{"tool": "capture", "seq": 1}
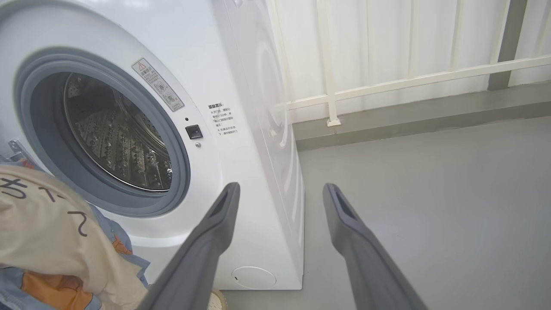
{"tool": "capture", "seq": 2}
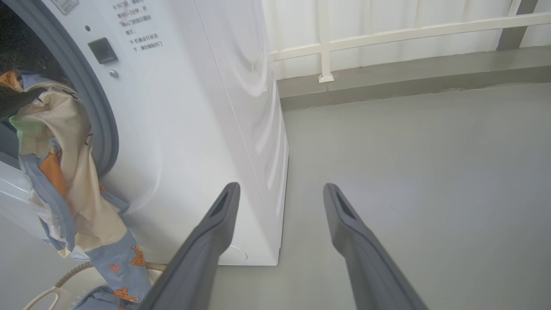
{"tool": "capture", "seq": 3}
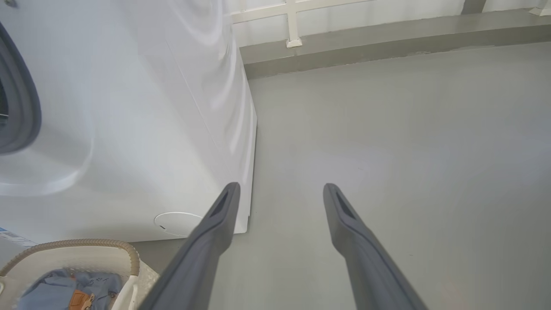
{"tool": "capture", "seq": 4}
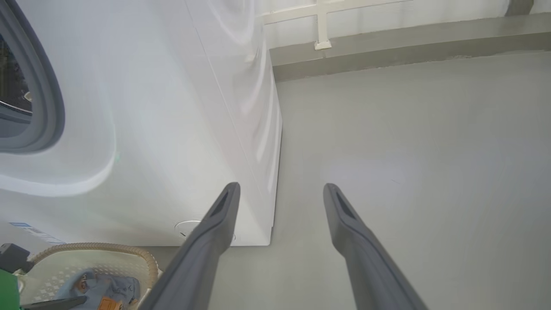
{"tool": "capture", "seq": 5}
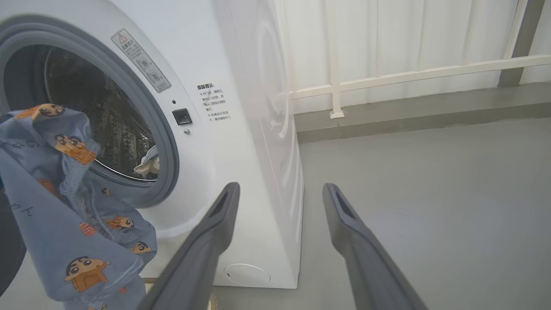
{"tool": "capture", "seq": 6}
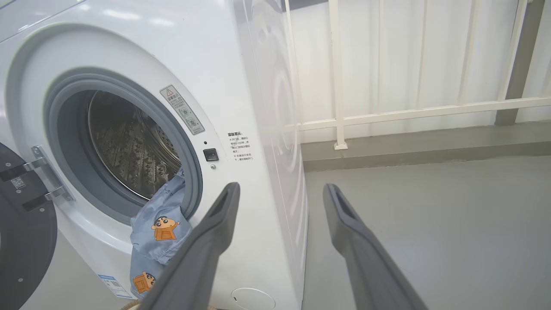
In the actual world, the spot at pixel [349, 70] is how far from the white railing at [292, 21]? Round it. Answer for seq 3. Approximately 14 inches.
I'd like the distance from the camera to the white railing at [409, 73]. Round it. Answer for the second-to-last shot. 40 inches from the camera.
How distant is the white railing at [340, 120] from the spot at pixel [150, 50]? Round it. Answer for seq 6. They're about 41 inches apart.
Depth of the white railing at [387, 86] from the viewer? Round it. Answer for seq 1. Around 43 inches.
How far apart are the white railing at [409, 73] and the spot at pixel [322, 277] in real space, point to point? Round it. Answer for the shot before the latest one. My estimate is 40 inches.
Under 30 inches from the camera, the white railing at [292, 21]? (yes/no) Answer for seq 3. No.
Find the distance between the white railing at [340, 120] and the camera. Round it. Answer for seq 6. Somewhere near 46 inches.
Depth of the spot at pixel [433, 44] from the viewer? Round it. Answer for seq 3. 34 inches or so.
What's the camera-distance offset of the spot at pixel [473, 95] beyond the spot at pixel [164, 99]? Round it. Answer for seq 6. The spot at pixel [473, 95] is farther by 27 inches.
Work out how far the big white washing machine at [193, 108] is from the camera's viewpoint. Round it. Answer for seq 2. Depth: 8 inches.
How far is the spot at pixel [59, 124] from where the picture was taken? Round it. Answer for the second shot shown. Looks like 11 inches.
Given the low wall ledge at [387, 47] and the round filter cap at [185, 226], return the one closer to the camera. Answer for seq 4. The round filter cap, by the look of it.
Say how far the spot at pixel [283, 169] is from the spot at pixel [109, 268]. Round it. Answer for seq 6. Around 22 inches, point to point.
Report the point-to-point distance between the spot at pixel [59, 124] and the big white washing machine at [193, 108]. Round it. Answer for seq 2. Looks like 9 inches.
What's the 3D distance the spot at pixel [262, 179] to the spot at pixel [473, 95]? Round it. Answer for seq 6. The distance is about 50 inches.
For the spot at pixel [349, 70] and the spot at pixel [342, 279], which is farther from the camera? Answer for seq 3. The spot at pixel [349, 70] is the farther one.
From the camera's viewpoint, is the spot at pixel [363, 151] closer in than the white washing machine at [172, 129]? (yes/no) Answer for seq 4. No.
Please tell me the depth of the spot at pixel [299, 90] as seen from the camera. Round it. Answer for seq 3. Roughly 34 inches.
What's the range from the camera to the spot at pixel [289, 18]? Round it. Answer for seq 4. Looks like 36 inches.
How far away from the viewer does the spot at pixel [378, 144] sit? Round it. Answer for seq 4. The camera is 23 inches from the spot at pixel [378, 144].
